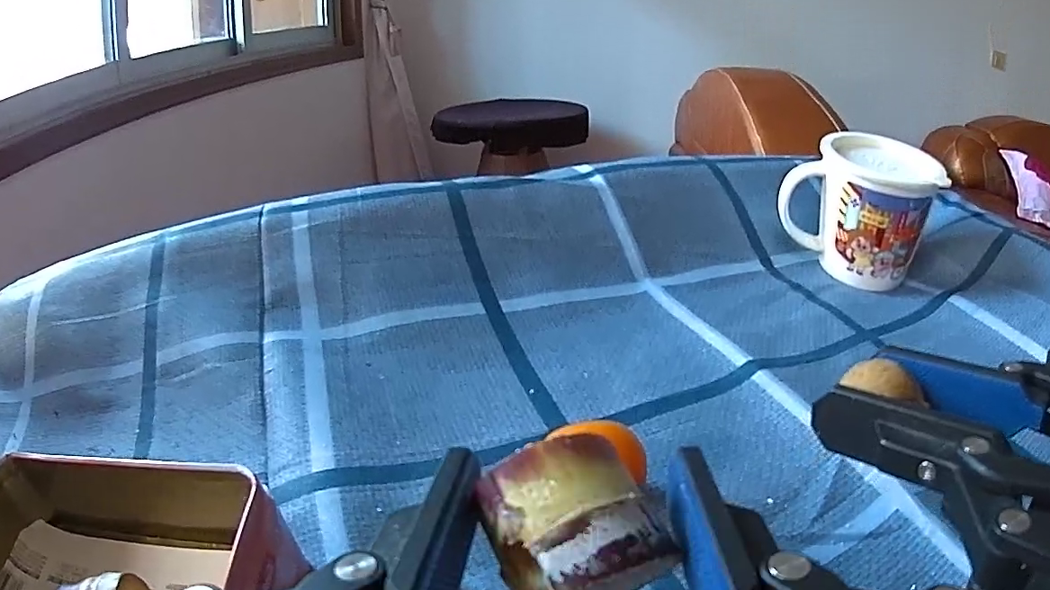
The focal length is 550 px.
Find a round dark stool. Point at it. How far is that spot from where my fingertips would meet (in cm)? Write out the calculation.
Where the fingertips would meet: pixel (571, 465), depth ≈ 13.1 cm
Round dark stool: pixel (516, 130), depth ≈ 187.1 cm
Ahead = object depth − fingertip depth = 187.1 − 13.1 = 174.0 cm
Right of the fingertips ≈ -20.1 cm
Down from the fingertips ≈ -71.7 cm
Total distance = √(ahead² + right² + down²) = √(174.0² + (-20.1)² + (-71.7)²) = 189.3 cm
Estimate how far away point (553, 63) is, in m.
2.208
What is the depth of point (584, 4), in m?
2.063
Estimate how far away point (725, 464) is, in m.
0.219
